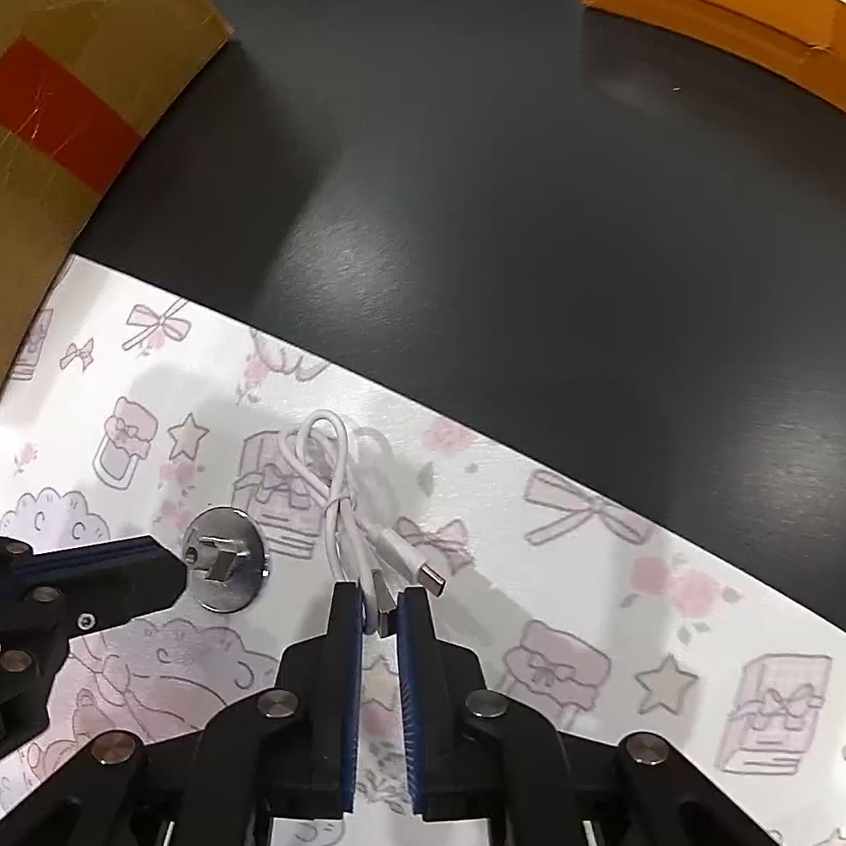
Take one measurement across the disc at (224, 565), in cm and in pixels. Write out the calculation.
Physical size ≈ 3.9 cm
Edges: (216, 507), (232, 612)
Size in the image = √((232 − 216)² + (612 − 507)²) = 106 px
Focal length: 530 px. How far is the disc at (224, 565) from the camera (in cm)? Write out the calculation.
Depth = focal length × physical size ÷ size in the image = 530 × 3.9 ÷ 106 = 19.5 cm
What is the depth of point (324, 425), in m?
0.180
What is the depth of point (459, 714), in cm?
8.0
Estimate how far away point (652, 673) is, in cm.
13.4
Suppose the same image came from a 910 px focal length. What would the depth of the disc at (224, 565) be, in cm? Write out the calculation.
Depth = focal length × physical size ÷ size in the image = 910 × 3.9 ÷ 106 = 33.5 cm
